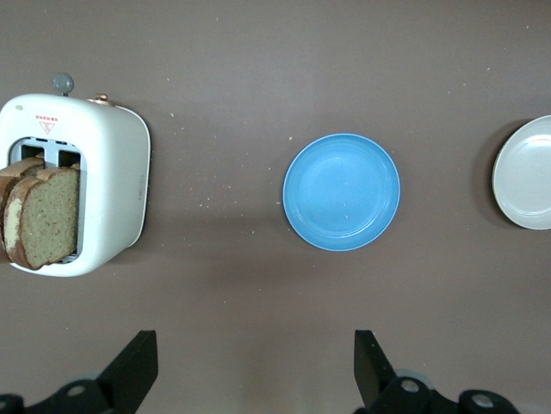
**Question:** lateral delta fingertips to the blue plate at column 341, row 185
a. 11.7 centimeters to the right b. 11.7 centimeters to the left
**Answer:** a

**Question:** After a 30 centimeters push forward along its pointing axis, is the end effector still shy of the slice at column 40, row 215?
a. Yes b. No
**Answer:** b

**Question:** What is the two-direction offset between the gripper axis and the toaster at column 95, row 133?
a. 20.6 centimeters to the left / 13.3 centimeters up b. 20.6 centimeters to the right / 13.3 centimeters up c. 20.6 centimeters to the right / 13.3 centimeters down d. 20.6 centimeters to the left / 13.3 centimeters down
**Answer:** a

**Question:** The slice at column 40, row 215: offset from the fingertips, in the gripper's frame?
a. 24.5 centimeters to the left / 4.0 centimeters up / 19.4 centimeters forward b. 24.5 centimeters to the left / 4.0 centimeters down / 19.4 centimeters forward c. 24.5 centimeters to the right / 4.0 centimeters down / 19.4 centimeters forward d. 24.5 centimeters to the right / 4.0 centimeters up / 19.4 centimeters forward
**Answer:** a

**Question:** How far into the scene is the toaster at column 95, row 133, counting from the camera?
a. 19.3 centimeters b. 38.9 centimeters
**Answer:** b

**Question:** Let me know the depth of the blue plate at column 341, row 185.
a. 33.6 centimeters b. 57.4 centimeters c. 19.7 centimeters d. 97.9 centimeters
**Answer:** b

